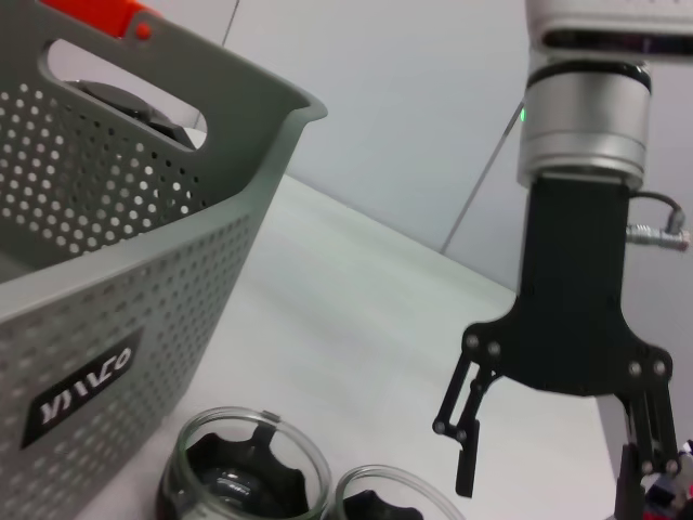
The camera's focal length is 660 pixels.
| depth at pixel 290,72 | 82.7 cm |
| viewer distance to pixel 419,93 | 78.7 cm |
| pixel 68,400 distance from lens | 21.5 cm |
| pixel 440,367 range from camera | 56.7 cm |
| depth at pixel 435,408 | 50.3 cm |
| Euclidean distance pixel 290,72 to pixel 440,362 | 43.7 cm |
